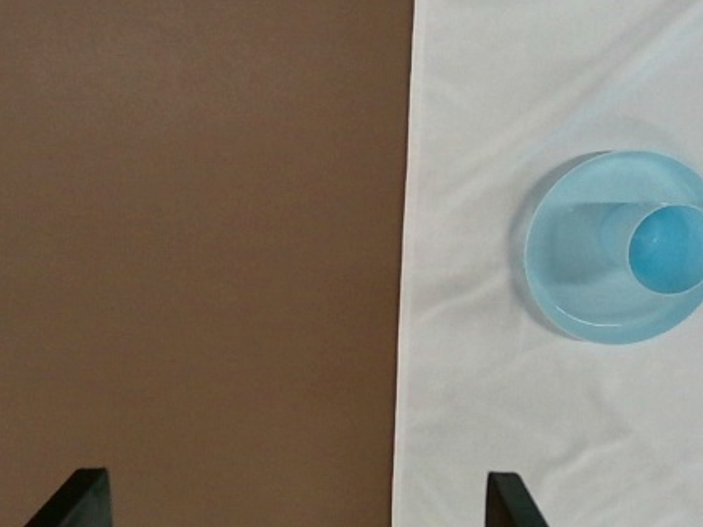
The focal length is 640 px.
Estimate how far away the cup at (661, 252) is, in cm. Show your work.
Real size ≈ 7.6 cm
Edge pixels: (661, 203), (661, 293)
Size in the image = 293 - 203 = 90 px
Distance = focal length · real size / size in the image = 640 · 7.6 / 90 = 54.0 cm
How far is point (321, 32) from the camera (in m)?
0.56
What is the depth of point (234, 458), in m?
0.67
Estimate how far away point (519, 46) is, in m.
0.56
